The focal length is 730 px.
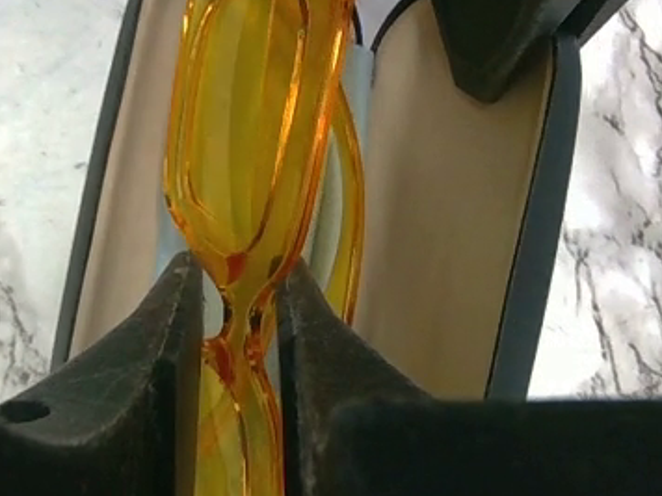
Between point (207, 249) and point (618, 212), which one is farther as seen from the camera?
point (618, 212)

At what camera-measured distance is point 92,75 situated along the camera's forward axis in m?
0.19

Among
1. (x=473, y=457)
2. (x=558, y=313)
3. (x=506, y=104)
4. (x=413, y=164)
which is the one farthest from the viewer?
(x=558, y=313)

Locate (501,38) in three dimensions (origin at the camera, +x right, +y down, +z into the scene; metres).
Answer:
(0.031, -0.039, 0.134)

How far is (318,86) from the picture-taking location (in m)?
0.15

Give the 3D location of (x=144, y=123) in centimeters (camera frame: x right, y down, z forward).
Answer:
(-4.0, -2.7, 15.2)

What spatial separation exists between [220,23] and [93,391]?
0.305ft

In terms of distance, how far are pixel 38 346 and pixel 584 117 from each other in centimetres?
16.8

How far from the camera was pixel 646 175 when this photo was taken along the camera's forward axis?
0.22m

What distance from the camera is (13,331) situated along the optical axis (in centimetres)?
19.0

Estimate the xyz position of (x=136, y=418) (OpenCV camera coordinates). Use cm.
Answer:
(-1.8, 1.6, 7.0)

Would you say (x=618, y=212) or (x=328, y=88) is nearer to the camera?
(x=328, y=88)

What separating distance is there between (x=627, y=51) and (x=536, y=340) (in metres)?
0.12

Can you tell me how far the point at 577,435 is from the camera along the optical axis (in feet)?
0.11

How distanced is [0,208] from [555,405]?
18.3 centimetres

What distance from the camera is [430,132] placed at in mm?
168

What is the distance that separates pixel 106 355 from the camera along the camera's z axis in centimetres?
9.1

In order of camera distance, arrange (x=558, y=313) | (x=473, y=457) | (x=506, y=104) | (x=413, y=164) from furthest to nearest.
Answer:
1. (x=558, y=313)
2. (x=413, y=164)
3. (x=506, y=104)
4. (x=473, y=457)

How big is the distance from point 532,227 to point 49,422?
0.314 feet

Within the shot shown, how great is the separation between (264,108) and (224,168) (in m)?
0.01

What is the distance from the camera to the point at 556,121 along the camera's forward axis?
13.5cm

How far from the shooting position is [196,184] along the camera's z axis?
14.8 cm
